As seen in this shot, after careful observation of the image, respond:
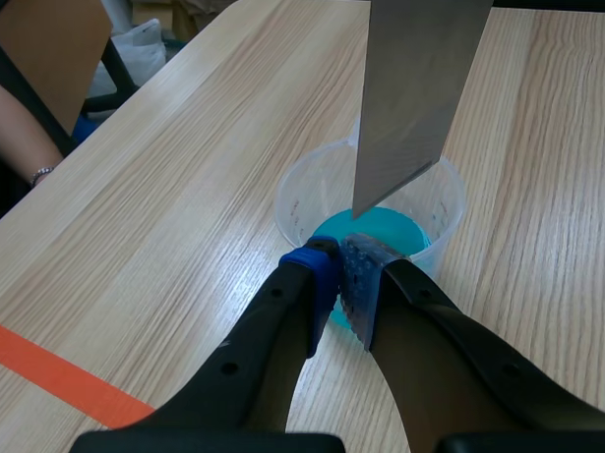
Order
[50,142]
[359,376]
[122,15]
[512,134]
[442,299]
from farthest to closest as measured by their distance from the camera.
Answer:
[122,15] > [50,142] > [512,134] > [359,376] > [442,299]

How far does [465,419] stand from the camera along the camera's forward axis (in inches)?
2.58

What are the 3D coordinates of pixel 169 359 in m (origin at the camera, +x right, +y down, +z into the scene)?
(-0.085, 0.086, 0.247)

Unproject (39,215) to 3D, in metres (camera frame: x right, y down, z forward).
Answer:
(-0.237, -0.010, 0.350)

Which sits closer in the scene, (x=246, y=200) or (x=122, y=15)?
(x=246, y=200)

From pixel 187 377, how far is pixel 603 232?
29.3 centimetres

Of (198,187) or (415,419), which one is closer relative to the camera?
(415,419)

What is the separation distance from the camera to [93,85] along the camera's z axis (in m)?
1.659

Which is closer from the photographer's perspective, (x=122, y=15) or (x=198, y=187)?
(x=198, y=187)

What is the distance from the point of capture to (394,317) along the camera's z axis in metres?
0.090

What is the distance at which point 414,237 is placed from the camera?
243 mm

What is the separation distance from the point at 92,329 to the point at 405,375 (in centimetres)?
25.2

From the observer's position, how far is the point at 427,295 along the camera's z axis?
0.086 m

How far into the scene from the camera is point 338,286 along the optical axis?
4.76 inches

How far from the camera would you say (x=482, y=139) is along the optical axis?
0.330 meters

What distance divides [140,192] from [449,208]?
26.9cm

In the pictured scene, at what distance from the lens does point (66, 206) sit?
0.351 m

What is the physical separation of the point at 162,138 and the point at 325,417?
0.308m

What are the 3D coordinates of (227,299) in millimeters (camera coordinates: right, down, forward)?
(-52, 51, 269)

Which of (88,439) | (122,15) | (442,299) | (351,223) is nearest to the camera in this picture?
(88,439)

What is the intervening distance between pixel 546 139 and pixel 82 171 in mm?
424

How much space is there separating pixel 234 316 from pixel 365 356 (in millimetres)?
90

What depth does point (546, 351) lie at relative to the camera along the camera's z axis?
217mm
